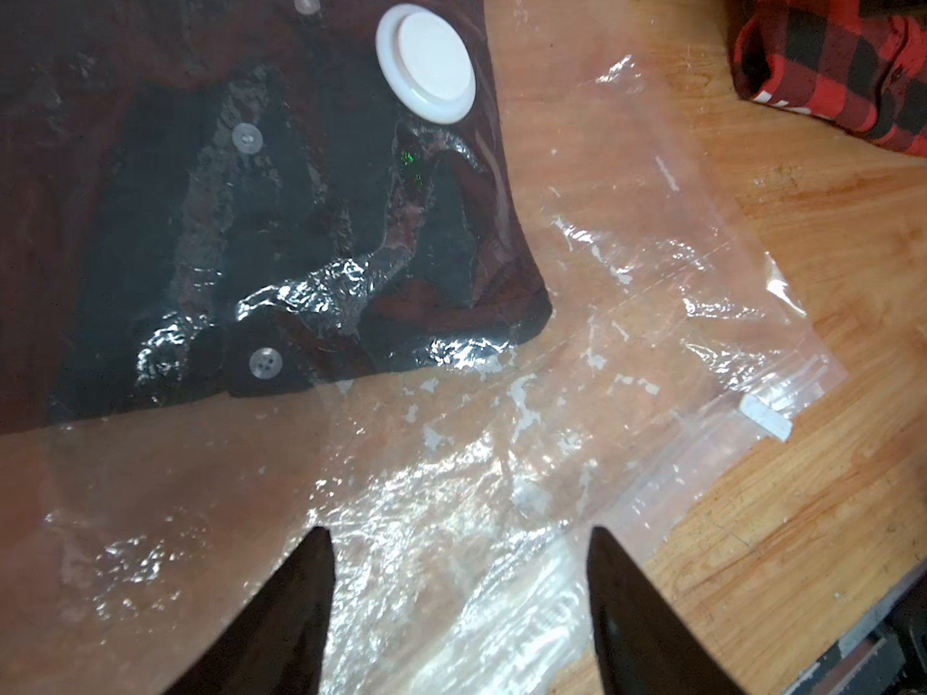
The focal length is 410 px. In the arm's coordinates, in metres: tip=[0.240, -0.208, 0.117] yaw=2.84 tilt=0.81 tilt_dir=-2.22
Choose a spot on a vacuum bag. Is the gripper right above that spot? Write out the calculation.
Vacuum bag: pixel (596, 276)
Spot straight below the gripper: (380, 497)
Offset right in the image: about 0.123 m
Offset up in the image: about 0.112 m
Image right, in the arm's axes = (cos(yaw), sin(yaw)) = (cos(2.84), sin(2.84)) = (-0.955, 0.297)
Image up, in the arm's axes = (-sin(yaw), cos(yaw)) = (-0.297, -0.955)
Move = offset right * image right + offset up * image up = 0.123 * (-0.955, 0.297) + 0.112 * (-0.297, -0.955) = (-0.151, -0.070) m
Goal = tip + move = (0.240, -0.208) + (-0.151, -0.070) = (0.089, -0.278) m
Distance to move = sqrt((-0.151)^2 + (-0.070)^2) = 0.166 m
Lined up (within 0.02 m)? 0.166 >= 0.02, so no
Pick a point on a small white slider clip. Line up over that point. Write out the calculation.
Small white slider clip: pixel (763, 416)
Spot straight below the gripper: (380, 497)
Offset right in the image: about 0.247 m
Offset up in the image: about 0.036 m
Image right, in the arm's axes = (cos(yaw), sin(yaw)) = (cos(2.84), sin(2.84)) = (-0.955, 0.297)
Image up, in the arm's axes = (-sin(yaw), cos(yaw)) = (-0.297, -0.955)
Move = offset right * image right + offset up * image up = 0.247 * (-0.955, 0.297) + 0.036 * (-0.297, -0.955) = (-0.247, 0.039) m
Goal = tip + move = (0.240, -0.208) + (-0.247, 0.039) = (-0.007, -0.169) m
Distance to move = sqrt((-0.247)^2 + 0.039^2) = 0.250 m
Already lined up (within 0.02 m)? 0.250 >= 0.02, so no
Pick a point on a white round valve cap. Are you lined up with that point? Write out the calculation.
White round valve cap: pixel (426, 66)
Spot straight below the gripper: (380, 497)
Offset right in the image: about 0.002 m
Offset up in the image: about 0.170 m
Image right, in the arm's axes = (cos(yaw), sin(yaw)) = (cos(2.84), sin(2.84)) = (-0.955, 0.297)
Image up, in the arm's axes = (-sin(yaw), cos(yaw)) = (-0.297, -0.955)
Move = offset right * image right + offset up * image up = 0.002 * (-0.955, 0.297) + 0.170 * (-0.297, -0.955) = (-0.052, -0.162) m
Goal = tip + move = (0.240, -0.208) + (-0.052, -0.162) = (0.188, -0.370) m
Distance to move = sqrt((-0.052)^2 + (-0.162)^2) = 0.170 m
Lined up (within 0.02 m)? 0.170 >= 0.02, so no
